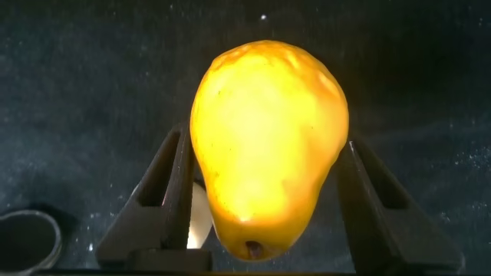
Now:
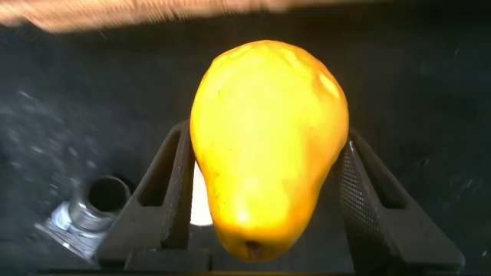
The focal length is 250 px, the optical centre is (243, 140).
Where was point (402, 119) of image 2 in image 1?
[450, 103]
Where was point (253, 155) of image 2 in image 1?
moved
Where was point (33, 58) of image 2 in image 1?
out of view
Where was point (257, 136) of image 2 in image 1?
moved
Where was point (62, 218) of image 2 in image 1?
out of view
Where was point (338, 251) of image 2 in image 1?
[345, 264]
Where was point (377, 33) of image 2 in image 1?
out of view
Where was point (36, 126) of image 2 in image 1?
out of view
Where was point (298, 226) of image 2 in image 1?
on the gripper
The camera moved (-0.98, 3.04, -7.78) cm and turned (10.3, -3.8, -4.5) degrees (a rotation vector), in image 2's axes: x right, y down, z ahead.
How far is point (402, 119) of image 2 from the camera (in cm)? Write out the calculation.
In image 1: (450, 103)
Lens distortion: small
Corrected for the turn = (450, 103) rotated by (-10.3, 3.8, 4.5) degrees = (479, 165)
Disparity in x = 479 - 402 = 77 px
Pixels from centre = 479 - 243 = 236 px
Depth = (focal length * move right - pixels from centre * move ahead) / disparity = (250 * (-0.98) - 236 * (-7.78)) / 77 = (-245 - (-1836.08)) / 77 = 1591.08 / 77 = 20.7 cm
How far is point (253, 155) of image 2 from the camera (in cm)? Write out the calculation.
In image 1: it moved, so can't triangulate
Depth ~ 8.7 cm
